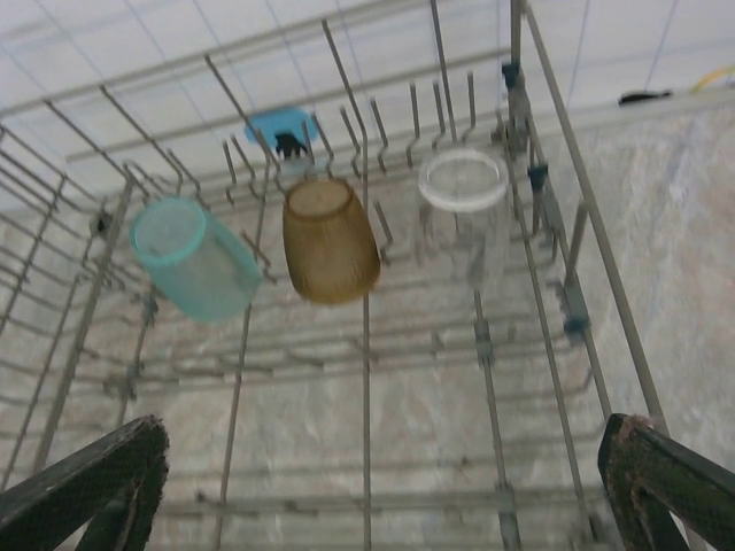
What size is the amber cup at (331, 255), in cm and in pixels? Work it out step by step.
Physical span ≈ 9.5 cm
Edge pixels: (311, 177), (344, 302)
Apparent span = √((344 − 311)² + (302 − 177)²) = 129 px
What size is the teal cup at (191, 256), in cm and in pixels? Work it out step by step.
Physical span ≈ 11.3 cm
Edge pixels: (140, 211), (246, 306)
Apparent span = √((246 − 140)² + (306 − 211)²) = 142 px
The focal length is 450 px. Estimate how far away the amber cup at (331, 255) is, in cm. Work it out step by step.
Distance = focal length × physical span ÷ apparent span = 450 × 9.5 ÷ 129 = 33.1 cm
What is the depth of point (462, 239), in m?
0.290
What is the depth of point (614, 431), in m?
0.089
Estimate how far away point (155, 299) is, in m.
0.435
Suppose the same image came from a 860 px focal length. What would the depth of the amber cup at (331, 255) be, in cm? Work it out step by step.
Distance = focal length × physical span ÷ apparent span = 860 × 9.5 ÷ 129 = 63.3 cm
